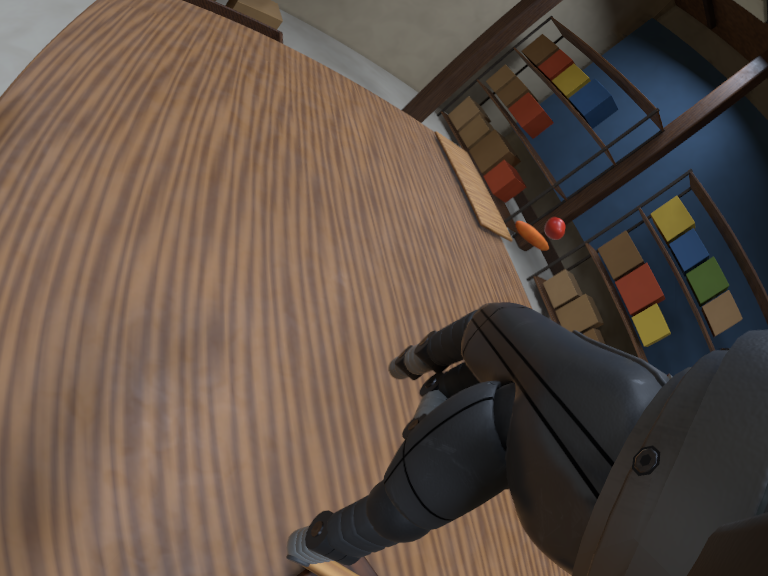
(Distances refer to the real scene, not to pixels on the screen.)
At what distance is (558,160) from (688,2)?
3.83 metres

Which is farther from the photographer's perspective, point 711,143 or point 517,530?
point 711,143

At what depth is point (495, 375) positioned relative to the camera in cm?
8.4

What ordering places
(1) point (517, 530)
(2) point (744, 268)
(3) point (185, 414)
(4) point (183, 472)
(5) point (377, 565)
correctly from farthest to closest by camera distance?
(2) point (744, 268), (1) point (517, 530), (5) point (377, 565), (3) point (185, 414), (4) point (183, 472)

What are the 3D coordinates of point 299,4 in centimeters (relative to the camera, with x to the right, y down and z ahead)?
(-98.3, -330.0, 335.2)

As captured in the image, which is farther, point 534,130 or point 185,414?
point 534,130

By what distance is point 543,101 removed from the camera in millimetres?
5036

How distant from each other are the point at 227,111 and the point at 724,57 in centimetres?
664.5

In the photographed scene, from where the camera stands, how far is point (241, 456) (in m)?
0.36

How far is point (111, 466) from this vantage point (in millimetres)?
258

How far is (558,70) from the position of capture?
349.8 cm

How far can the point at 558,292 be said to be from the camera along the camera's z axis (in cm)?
349.1

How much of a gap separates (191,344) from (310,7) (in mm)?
4573

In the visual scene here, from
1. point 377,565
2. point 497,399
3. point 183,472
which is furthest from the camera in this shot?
point 377,565

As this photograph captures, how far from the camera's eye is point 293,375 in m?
0.46

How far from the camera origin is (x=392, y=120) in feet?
3.90

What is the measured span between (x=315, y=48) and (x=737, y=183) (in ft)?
16.67

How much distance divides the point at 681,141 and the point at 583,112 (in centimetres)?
114.9

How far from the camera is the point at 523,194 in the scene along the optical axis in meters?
5.12

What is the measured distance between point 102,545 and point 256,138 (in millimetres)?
687

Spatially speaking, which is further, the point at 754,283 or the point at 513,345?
the point at 754,283

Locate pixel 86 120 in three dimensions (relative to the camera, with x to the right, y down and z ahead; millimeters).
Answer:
(-455, -256, 396)

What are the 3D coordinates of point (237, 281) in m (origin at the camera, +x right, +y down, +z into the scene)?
(-0.198, -0.009, 0.474)
